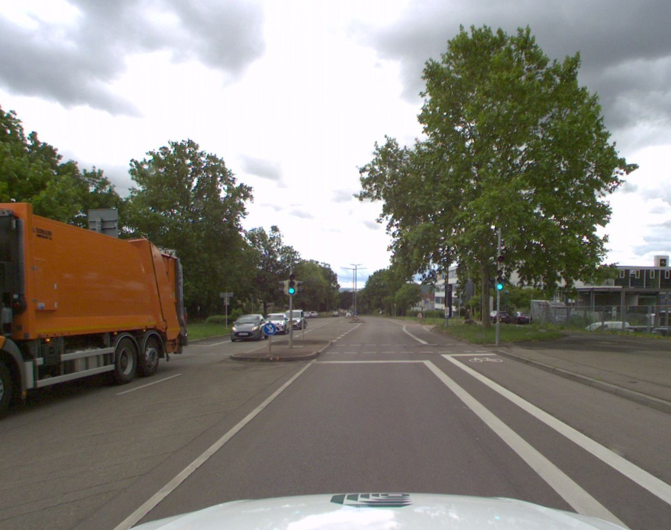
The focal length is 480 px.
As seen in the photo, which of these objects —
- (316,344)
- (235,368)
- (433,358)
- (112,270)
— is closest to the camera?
(112,270)

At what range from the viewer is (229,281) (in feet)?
142

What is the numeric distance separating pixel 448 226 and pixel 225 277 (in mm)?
23549

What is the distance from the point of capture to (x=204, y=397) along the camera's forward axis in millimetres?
8843

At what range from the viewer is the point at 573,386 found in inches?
352

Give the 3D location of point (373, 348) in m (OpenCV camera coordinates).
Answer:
(1.59, 3.32, 19.11)

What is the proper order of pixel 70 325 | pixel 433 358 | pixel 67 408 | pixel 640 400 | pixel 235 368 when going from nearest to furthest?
pixel 640 400 < pixel 67 408 < pixel 70 325 < pixel 235 368 < pixel 433 358

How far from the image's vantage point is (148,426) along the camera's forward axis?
658 centimetres

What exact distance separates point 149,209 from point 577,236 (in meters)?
30.6

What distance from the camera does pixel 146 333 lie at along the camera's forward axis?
12111 mm

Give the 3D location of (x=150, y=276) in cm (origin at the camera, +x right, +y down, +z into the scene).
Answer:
(-458, 31, 1245)

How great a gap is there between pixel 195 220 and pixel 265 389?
35.3 meters

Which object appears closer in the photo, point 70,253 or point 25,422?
point 25,422

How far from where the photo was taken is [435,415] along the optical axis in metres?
6.79

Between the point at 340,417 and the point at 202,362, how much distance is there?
9.28 meters

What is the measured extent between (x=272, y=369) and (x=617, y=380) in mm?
8309

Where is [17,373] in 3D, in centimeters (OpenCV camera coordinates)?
(-495, 170, 778)

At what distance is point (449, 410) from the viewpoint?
702 cm

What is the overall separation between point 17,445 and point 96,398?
3.16 m

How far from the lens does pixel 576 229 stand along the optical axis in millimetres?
24830

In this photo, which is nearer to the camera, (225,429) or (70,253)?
(225,429)

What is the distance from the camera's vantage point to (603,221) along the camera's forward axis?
1128 inches

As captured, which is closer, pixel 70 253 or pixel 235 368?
pixel 70 253
